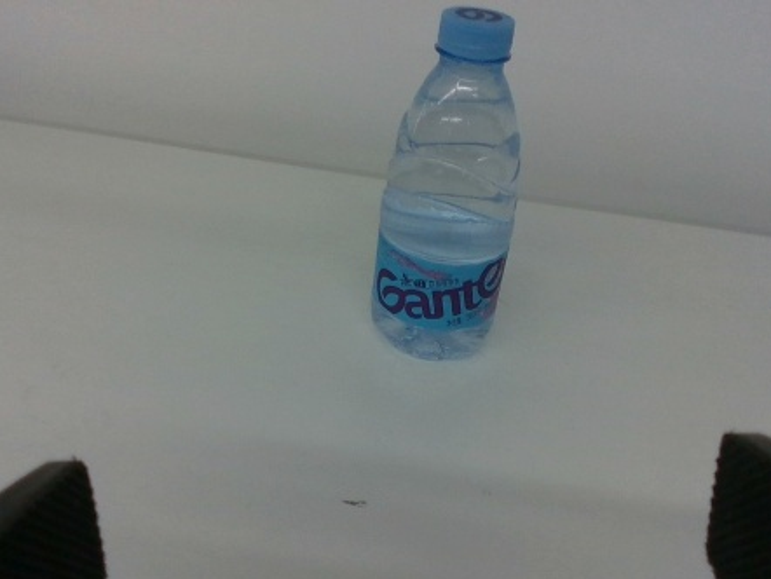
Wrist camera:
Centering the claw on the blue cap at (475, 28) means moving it 31 millimeters to the right and 71 millimeters up.
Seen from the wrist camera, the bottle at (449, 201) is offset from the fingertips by 25 millimeters to the right.
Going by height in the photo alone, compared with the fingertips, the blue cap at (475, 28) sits higher.
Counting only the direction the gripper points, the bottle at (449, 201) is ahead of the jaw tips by 239 millimeters.
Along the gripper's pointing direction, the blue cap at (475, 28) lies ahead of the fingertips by 223 millimeters.
